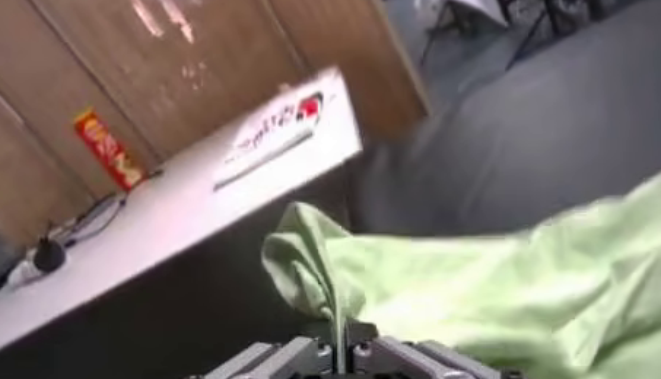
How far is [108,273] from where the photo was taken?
0.756 meters

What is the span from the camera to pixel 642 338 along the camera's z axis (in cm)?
24.5

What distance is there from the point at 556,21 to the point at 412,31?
74.06 inches

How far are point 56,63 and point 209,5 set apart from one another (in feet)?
1.378

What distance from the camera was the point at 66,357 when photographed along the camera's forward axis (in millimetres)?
581

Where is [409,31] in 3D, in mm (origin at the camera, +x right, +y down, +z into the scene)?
(649, -1303, 4066)

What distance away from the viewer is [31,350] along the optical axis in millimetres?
666

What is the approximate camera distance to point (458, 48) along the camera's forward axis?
3.136 metres

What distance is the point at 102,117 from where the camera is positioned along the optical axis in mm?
1279

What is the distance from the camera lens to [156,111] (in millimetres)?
1293

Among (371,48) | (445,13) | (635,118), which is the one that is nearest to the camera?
(635,118)

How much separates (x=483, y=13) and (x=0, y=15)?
8.504ft

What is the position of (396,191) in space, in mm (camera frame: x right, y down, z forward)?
(64, 3, 477)

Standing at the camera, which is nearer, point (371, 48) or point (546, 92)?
point (546, 92)

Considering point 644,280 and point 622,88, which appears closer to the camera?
point 644,280

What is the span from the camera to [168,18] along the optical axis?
47.17 inches

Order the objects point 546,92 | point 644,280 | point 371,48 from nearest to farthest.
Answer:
point 644,280
point 546,92
point 371,48

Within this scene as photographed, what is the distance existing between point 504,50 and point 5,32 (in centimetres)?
237.5

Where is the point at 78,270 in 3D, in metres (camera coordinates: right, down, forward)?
(-0.468, 0.150, 0.867)

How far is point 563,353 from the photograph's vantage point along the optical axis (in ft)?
0.797

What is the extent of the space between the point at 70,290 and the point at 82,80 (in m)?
0.669

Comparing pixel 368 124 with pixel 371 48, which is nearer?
pixel 371 48

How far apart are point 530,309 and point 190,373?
29.7 centimetres
